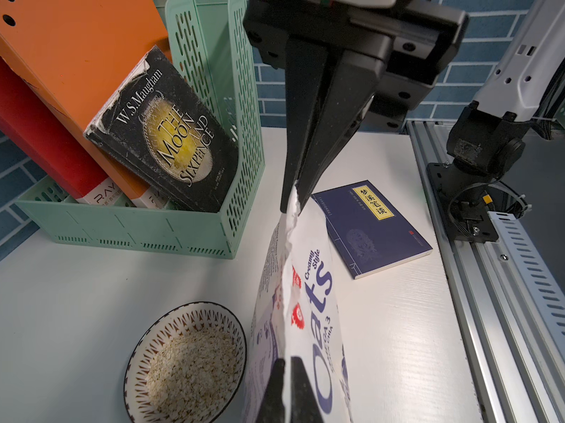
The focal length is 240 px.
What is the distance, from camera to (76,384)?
0.845 ft

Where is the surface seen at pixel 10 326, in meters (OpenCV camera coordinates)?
(-0.358, 0.141, 0.312)

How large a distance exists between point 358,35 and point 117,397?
35.8 centimetres

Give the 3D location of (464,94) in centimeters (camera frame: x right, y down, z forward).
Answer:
(44.1, -26.3, 58.1)

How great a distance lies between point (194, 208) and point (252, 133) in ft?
0.522

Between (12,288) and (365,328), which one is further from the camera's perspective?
(12,288)

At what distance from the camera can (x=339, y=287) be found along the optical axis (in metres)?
0.318

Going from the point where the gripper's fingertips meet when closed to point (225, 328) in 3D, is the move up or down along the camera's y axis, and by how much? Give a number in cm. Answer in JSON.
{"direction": "down", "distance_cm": 6.4}

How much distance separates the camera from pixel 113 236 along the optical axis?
14.59 inches

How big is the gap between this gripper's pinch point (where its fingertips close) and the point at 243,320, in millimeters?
222

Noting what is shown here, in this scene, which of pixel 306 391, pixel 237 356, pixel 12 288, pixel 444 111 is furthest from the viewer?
pixel 444 111

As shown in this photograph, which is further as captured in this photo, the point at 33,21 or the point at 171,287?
the point at 171,287

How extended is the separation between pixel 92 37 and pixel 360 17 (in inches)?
13.03

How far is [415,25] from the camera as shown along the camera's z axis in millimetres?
102

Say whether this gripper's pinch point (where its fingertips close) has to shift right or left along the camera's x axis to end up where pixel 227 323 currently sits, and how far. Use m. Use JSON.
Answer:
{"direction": "left", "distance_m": 0.061}

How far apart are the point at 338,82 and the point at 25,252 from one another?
0.551m

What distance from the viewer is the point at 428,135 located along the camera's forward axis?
0.561 meters

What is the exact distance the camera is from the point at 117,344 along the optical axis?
0.285 m

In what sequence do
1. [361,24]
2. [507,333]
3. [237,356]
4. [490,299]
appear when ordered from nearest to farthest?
[361,24] → [237,356] → [507,333] → [490,299]

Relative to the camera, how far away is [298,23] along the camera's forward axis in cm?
11.4

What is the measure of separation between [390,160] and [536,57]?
249 mm

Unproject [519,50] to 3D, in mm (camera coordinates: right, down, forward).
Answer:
(291, -184, 297)

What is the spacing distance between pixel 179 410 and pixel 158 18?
479 mm

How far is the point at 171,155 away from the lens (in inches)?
12.18

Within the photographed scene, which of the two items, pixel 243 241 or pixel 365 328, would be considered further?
pixel 243 241

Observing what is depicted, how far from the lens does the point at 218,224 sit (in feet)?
1.023

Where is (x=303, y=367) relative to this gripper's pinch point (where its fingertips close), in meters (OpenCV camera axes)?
(0.004, -0.014, -0.026)
